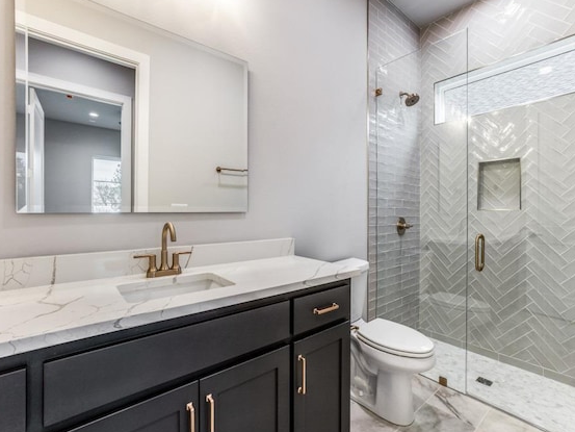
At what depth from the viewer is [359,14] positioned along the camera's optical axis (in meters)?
2.30

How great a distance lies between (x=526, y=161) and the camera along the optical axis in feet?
7.41

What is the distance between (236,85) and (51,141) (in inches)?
34.4

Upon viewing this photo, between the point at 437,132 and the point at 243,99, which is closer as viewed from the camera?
the point at 243,99

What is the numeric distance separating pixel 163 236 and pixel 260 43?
3.97 ft

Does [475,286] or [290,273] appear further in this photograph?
[475,286]

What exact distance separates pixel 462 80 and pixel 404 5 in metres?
0.81

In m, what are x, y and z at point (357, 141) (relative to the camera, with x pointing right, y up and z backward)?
(0.53, 0.57, -2.28)

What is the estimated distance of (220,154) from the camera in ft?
5.07

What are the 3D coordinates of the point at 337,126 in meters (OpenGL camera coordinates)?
(0.35, 0.63, -2.14)

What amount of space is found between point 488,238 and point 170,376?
252cm

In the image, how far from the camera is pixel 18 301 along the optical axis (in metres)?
0.91

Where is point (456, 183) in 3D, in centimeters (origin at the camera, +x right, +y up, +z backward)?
(140, 26, -248)

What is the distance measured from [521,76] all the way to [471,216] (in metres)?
1.13

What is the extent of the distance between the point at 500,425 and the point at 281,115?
2.18 metres

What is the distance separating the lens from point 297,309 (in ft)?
3.81

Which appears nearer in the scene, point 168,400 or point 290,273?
point 168,400

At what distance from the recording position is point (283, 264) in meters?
1.54

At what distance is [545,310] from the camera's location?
2.18m

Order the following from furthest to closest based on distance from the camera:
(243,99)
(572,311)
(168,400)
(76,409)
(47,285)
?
(572,311), (243,99), (47,285), (168,400), (76,409)

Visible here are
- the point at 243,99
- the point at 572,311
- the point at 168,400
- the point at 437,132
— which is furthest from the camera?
the point at 437,132

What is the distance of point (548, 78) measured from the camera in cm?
221

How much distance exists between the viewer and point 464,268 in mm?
2453
